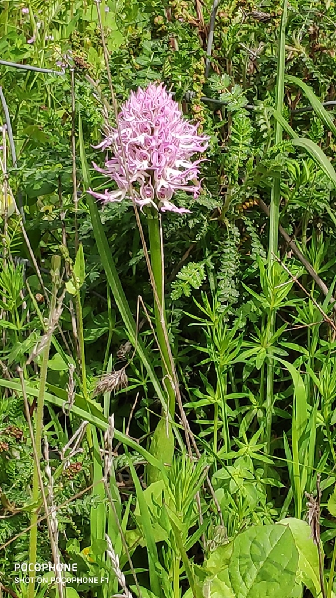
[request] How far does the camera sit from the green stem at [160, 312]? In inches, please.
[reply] 20.8 inches
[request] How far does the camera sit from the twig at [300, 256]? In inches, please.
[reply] 24.0 inches
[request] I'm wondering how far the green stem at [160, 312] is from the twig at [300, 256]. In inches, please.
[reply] 5.0 inches
